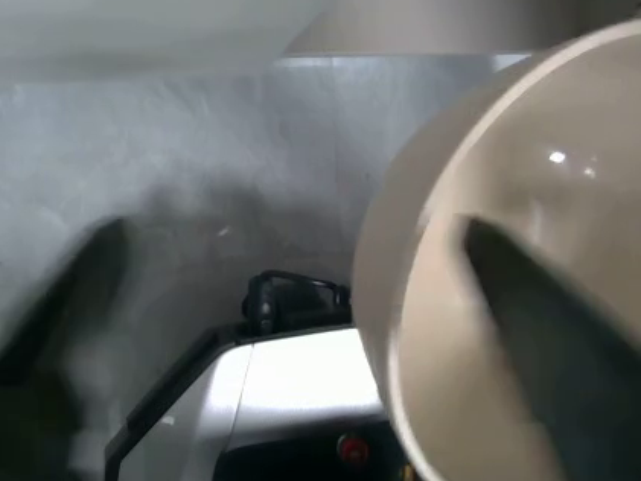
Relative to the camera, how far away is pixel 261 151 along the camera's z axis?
647 millimetres

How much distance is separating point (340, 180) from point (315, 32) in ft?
0.702

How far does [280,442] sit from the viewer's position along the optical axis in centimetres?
45.5

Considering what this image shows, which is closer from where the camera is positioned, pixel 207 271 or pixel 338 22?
pixel 338 22

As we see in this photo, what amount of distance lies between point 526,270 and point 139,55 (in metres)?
0.340

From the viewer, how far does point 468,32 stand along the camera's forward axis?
58.5 centimetres

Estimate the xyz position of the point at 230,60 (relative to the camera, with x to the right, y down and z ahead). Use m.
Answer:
(-0.077, -0.152, 0.415)

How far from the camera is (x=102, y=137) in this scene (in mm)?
578

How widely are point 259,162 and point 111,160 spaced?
0.610 ft

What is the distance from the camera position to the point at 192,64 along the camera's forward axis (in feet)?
1.372

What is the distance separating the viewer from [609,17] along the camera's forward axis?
23.19 inches

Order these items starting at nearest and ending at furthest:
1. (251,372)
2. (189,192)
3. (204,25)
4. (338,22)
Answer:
(204,25)
(251,372)
(338,22)
(189,192)

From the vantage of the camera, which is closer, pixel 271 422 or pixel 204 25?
pixel 204 25

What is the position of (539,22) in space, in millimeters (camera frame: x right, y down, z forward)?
(252, -254, 614)

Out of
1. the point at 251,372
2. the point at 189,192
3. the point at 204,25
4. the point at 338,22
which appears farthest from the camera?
the point at 189,192

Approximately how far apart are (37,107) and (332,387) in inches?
18.09

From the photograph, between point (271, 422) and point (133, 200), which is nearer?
point (271, 422)

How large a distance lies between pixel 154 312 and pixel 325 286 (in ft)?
0.904

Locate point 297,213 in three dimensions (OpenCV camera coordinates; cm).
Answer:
(-3.4, -3.6, 67.5)

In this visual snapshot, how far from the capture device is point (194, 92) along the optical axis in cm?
60.8

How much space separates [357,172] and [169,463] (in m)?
0.439

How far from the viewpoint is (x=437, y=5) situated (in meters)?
0.571

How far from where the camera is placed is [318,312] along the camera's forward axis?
1.544 ft
